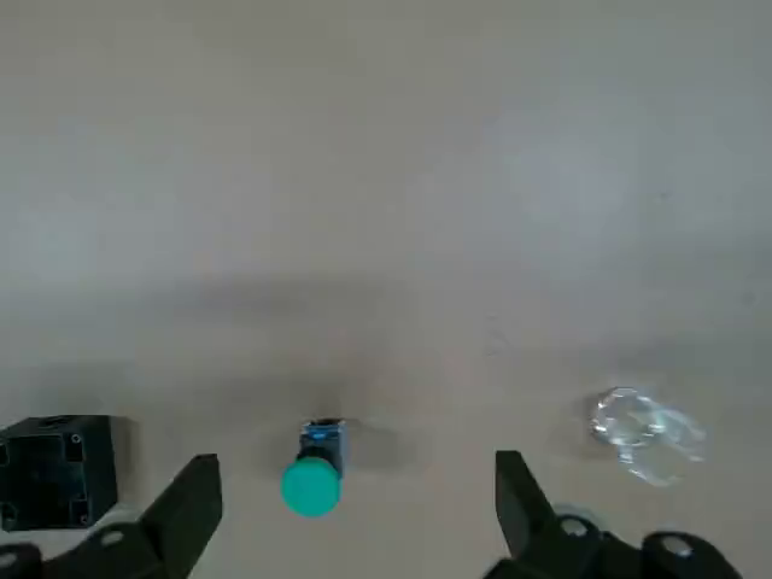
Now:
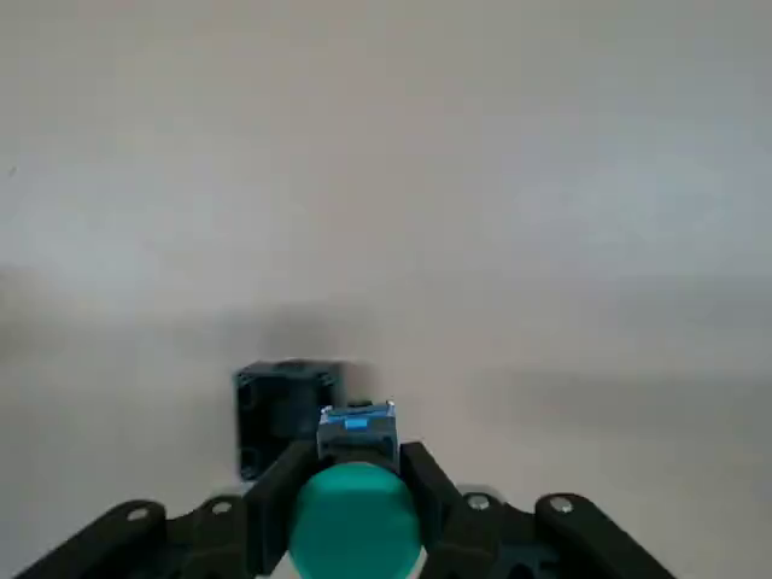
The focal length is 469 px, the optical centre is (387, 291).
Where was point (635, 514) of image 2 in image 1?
[359, 543]
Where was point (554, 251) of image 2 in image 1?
[279, 319]
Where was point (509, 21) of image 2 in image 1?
[230, 110]
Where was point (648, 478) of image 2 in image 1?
[369, 513]
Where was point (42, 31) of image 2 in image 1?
out of view
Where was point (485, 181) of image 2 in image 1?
[217, 257]
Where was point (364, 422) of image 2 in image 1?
moved
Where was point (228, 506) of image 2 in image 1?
on the gripper
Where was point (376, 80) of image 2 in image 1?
[115, 163]
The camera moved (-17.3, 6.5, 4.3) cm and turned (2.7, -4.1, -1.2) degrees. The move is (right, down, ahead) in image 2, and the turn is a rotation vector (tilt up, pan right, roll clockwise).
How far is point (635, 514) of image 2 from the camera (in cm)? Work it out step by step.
Same point in image 1: (359, 543)
Lens distortion: small
Corrected for the turn = (359, 543) rotated by (-2.7, 4.1, 1.2) degrees = (387, 571)
Disparity in x = 387 - 635 = -248 px
Pixels from centre = 387 - 387 = 0 px
Depth = (focal length × move right - pixels from centre × move ahead) / disparity = (469 × (-17.3) - 0 × 4.3) / (-248) = (-8113.7 - 0) / (-248) = -8113.7 / (-248) = 32.7 cm
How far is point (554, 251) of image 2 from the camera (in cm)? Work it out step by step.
Same point in image 1: (279, 319)
Lens distortion: small
Corrected for the turn = (279, 319) rotated by (-2.7, 4.1, 1.2) degrees = (313, 339)
Disparity in x = 313 - 554 = -241 px
Pixels from centre = 313 - 387 = -74 px
Depth = (focal length × move right - pixels from centre × move ahead) / disparity = (469 × (-17.3) - (-74) × 4.3) / (-241) = (-8113.7 - (-318.2)) / (-241) = -7795.5 / (-241) = 32.3 cm
